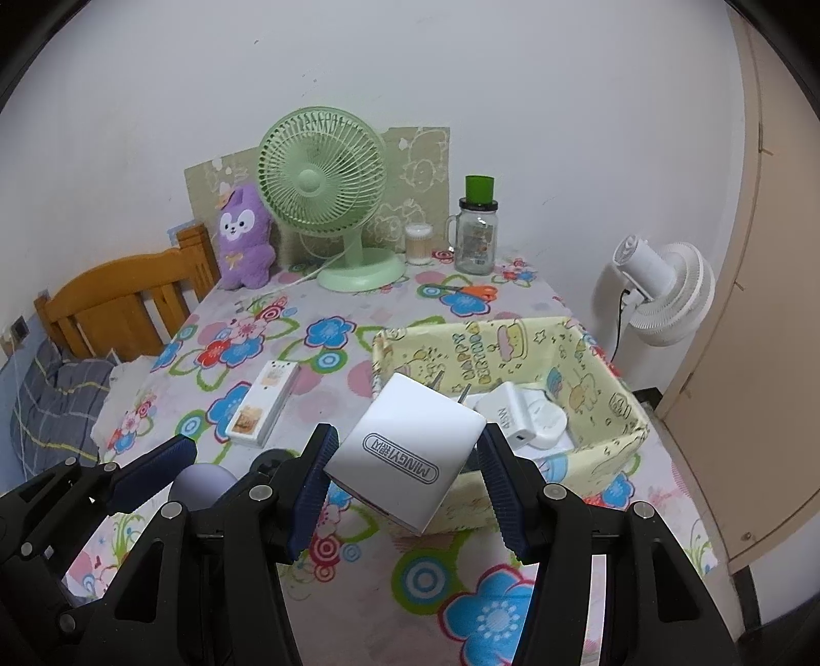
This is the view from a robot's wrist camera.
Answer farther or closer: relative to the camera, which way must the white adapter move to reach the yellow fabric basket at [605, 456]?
closer
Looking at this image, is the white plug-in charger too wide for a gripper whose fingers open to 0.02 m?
yes
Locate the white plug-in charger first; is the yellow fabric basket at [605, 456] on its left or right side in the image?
right
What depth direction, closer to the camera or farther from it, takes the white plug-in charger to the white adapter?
farther
